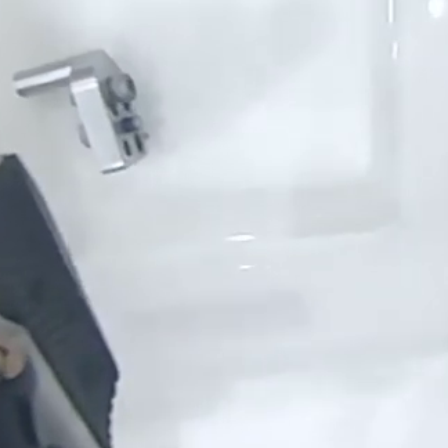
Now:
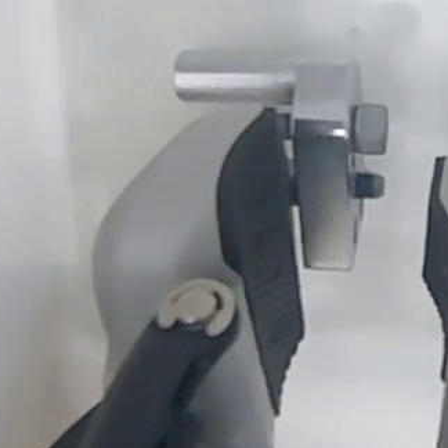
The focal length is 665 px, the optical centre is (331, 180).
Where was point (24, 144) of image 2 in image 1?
out of view
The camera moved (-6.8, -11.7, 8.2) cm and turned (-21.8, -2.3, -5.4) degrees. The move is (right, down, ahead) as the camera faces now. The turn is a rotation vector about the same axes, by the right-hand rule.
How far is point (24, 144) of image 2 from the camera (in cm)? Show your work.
Match in image 1: out of view, so can't triangulate
Estimated depth ≈ 13.6 cm
